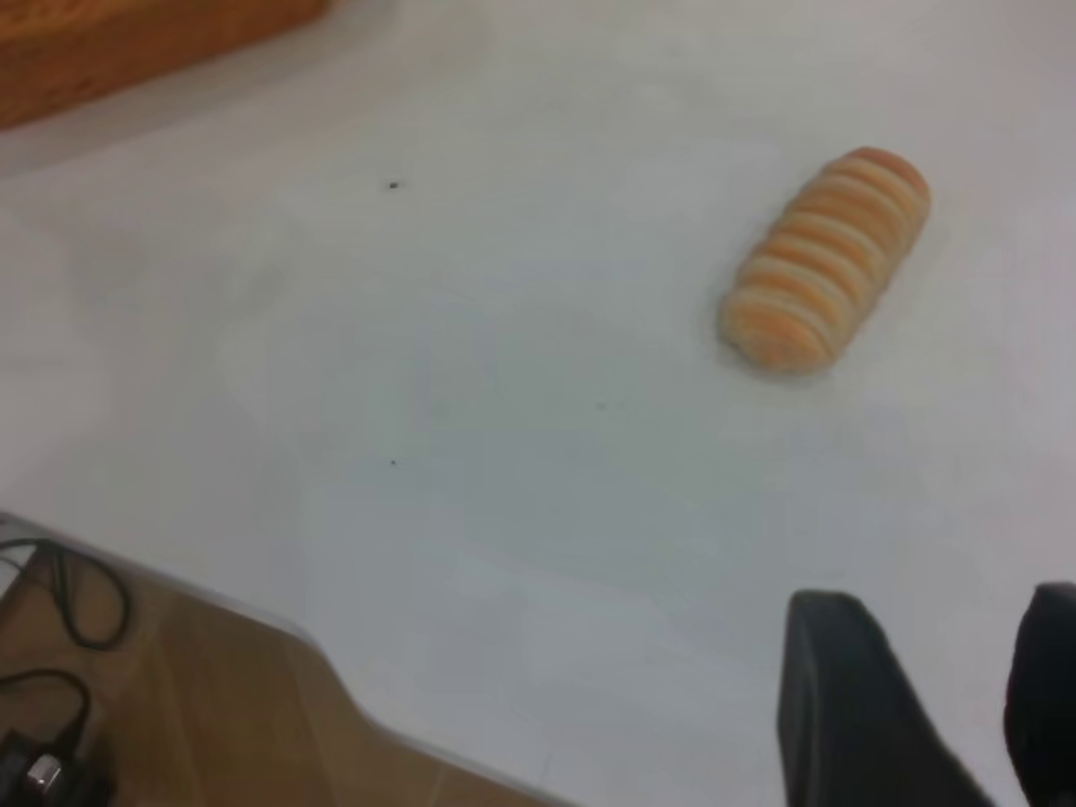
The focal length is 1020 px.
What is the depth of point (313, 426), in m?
0.480
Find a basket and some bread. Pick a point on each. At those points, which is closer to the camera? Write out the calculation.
Basket: at (101, 52), depth ≈ 55.4 cm
Bread: at (828, 261), depth ≈ 48.8 cm
Comparison: 48.8 < 55.4
Closer: bread
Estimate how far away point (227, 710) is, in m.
1.283
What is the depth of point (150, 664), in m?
1.310
